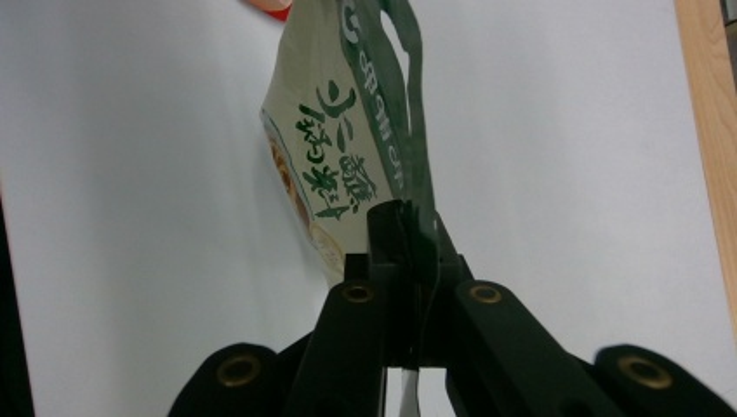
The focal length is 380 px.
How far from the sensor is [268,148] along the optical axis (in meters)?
0.23

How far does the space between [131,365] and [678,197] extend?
417 mm

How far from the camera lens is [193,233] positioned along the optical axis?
0.22 metres

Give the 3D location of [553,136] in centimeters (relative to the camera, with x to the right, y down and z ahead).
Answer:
(14.2, -5.5, 28.7)

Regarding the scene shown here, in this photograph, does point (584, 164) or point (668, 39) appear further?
point (668, 39)

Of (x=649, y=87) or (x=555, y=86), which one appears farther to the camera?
(x=649, y=87)

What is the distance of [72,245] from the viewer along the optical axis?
207mm

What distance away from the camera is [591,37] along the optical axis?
30.2 centimetres

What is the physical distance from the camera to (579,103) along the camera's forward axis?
29.5cm

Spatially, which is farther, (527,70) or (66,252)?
(527,70)

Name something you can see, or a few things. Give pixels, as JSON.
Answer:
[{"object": "packet", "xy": [325, 131]}]

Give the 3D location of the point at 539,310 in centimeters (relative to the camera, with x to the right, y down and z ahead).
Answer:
(12.6, 7.5, 27.5)

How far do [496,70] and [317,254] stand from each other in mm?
187

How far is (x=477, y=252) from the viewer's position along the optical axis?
10.47 inches

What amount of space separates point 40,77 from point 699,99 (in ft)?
1.68

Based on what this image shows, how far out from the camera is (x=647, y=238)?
30.3cm

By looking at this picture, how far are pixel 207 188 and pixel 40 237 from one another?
0.293ft

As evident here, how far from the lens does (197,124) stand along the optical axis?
0.742ft
